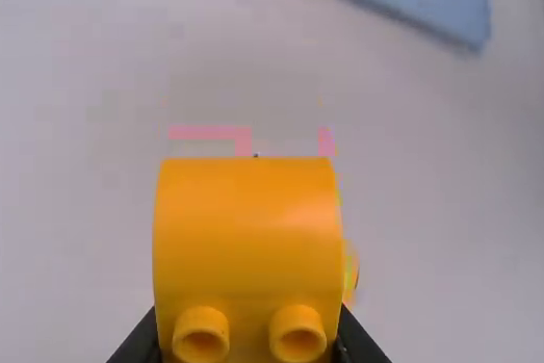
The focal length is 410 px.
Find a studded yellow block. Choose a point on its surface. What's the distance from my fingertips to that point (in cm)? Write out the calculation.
Where the fingertips would meet: pixel (246, 324), depth ≈ 9.5 cm
Studded yellow block: pixel (250, 245), depth ≈ 6.7 cm
Ahead = object depth - fingertip depth = 6.7 - 9.5 = -2.8 cm
Right of the fingertips ≈ 0.1 cm
Down from the fingertips ≈ -2.3 cm
Distance = √(ahead² + right² + down²) = √((-2.8)² + 0.1² + (-2.3)²) = 3.6 cm
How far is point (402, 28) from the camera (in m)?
0.454
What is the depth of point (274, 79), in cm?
35.7
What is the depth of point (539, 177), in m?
0.384
